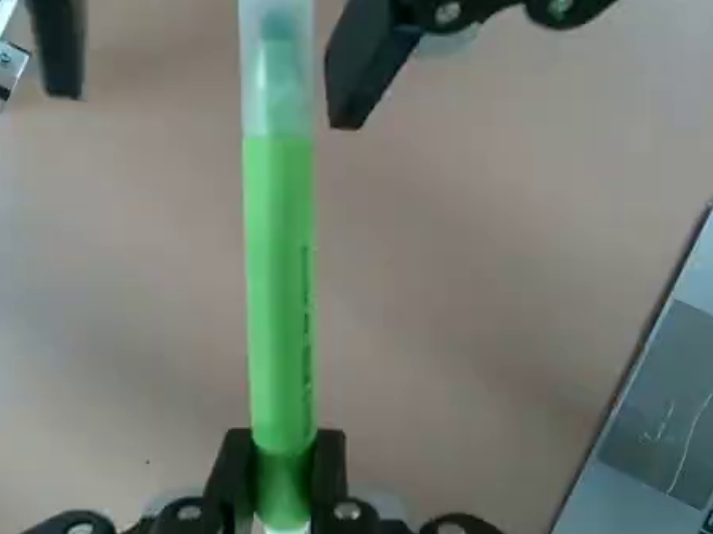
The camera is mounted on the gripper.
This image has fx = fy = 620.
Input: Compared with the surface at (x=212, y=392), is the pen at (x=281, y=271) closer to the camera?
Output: yes
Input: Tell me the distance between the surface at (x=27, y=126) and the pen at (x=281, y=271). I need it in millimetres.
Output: 507 mm
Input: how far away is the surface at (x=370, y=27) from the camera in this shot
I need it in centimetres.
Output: 13.4 cm from the camera.
